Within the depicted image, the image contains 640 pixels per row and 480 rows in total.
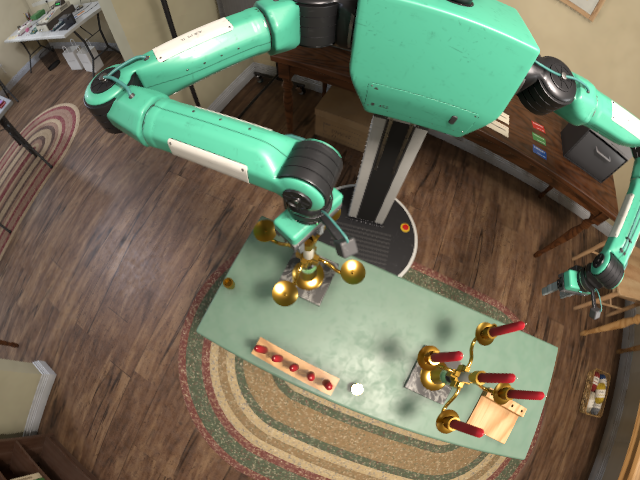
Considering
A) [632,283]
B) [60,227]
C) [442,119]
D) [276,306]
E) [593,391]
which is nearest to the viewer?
[442,119]

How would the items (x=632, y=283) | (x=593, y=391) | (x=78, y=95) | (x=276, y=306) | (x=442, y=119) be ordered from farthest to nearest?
1. (x=78, y=95)
2. (x=593, y=391)
3. (x=632, y=283)
4. (x=276, y=306)
5. (x=442, y=119)

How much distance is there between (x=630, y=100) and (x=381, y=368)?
2032mm

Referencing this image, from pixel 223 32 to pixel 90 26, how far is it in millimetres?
3932

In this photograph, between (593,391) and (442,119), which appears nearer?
(442,119)

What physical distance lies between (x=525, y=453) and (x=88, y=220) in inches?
105.85

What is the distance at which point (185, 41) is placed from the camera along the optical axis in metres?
0.388

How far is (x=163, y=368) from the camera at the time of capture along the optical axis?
1.429 m

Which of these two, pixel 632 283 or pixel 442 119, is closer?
pixel 442 119

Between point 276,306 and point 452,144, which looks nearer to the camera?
point 276,306

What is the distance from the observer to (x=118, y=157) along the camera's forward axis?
1959mm

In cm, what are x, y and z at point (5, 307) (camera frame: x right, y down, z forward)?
(-248.3, 53.3, 143.9)

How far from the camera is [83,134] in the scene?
6.776 feet

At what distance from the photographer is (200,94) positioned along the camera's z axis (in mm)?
1832

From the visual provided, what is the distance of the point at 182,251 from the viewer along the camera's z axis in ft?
5.559

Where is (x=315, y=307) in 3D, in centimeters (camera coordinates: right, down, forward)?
(-1.2, 18.3, 81.3)

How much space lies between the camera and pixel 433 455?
4.232ft

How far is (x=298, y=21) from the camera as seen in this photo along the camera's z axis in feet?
1.500

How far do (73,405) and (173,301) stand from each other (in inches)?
40.88

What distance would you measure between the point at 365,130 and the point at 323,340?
4.683ft

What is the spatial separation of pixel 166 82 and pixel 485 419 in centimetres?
110.7

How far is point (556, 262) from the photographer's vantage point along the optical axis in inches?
69.03

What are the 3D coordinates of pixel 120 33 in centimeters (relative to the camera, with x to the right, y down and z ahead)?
(-98.0, -101.5, 102.6)
